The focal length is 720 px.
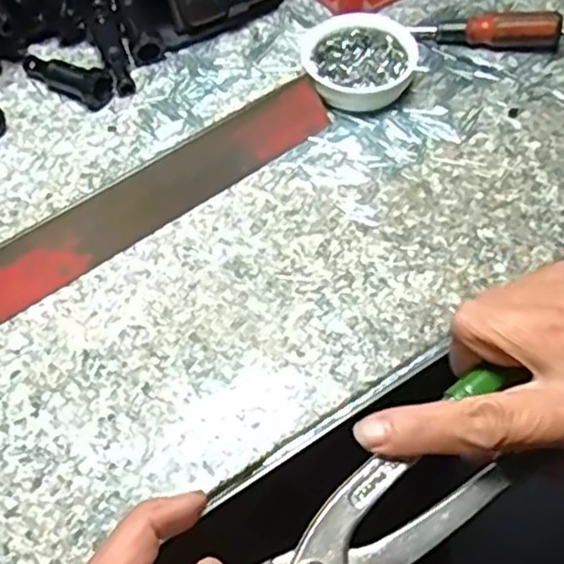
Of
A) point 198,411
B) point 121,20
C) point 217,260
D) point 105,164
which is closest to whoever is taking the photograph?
point 198,411

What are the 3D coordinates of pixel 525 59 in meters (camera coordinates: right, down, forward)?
(0.166, -0.152, 0.494)

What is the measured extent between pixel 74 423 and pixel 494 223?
10.19 inches

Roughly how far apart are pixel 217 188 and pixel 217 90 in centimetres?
8.9

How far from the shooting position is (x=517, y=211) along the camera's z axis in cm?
42.3

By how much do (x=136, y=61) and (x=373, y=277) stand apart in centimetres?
23.8

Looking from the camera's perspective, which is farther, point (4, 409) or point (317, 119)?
point (317, 119)

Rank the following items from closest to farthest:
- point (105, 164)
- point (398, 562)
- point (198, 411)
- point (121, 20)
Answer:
point (398, 562) < point (198, 411) < point (105, 164) < point (121, 20)

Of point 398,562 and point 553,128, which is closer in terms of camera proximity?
point 398,562

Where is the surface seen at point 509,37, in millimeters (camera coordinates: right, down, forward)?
(155, -166, 491)

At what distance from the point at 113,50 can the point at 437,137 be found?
0.225 meters

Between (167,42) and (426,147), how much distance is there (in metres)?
0.196

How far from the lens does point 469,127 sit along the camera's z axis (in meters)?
0.463

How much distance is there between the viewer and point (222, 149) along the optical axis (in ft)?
1.443

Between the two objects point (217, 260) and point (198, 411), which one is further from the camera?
point (217, 260)

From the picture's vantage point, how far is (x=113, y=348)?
0.381m

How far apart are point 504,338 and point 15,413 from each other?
246mm

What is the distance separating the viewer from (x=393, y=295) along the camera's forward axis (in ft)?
1.289

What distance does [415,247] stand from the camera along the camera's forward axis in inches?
16.19

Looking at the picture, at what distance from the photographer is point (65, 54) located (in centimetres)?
52.4

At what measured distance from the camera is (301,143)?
1.498 feet

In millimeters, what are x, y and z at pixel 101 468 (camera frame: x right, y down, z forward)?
(-87, 90, 344)

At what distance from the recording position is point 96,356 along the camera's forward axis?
1.242 ft
